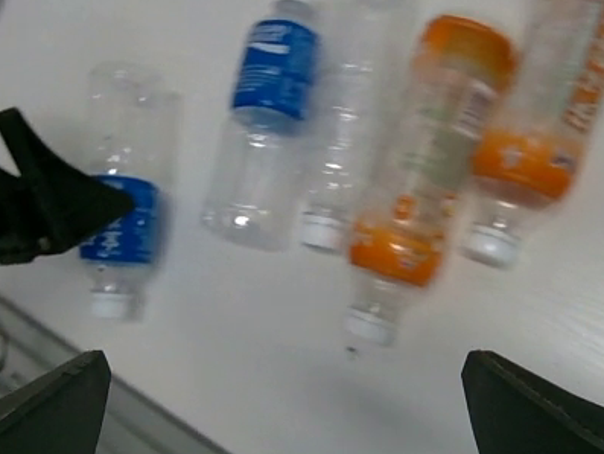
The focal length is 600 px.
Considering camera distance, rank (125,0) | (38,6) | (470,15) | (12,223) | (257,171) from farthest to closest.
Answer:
(38,6)
(125,0)
(257,171)
(470,15)
(12,223)

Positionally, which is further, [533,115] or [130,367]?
[130,367]

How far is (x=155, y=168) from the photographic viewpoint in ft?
1.814

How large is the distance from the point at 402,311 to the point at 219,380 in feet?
0.527

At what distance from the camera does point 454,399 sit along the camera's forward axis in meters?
0.399

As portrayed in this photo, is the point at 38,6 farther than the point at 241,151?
Yes

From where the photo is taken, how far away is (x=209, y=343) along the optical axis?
49.0 centimetres

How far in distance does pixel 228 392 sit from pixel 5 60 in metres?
0.474

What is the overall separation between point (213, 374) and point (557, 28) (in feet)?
1.141

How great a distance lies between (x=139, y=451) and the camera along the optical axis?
0.497 m

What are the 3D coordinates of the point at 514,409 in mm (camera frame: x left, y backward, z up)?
(-41, -114, -35)

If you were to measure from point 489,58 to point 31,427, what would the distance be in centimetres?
36.3

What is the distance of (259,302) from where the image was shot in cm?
47.8

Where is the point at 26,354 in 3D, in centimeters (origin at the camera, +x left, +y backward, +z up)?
(27.2, -57.7, -12.6)

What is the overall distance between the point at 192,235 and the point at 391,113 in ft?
0.650

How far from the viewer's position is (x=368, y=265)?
388mm

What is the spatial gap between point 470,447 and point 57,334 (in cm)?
39.3

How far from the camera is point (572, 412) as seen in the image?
0.099 meters

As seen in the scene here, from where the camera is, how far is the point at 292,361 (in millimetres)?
455

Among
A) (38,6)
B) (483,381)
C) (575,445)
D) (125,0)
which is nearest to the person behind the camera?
(575,445)

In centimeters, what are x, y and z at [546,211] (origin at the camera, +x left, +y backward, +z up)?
(-16.3, -40.1, 1.0)

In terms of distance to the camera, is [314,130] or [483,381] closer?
[483,381]

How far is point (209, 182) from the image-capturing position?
524mm
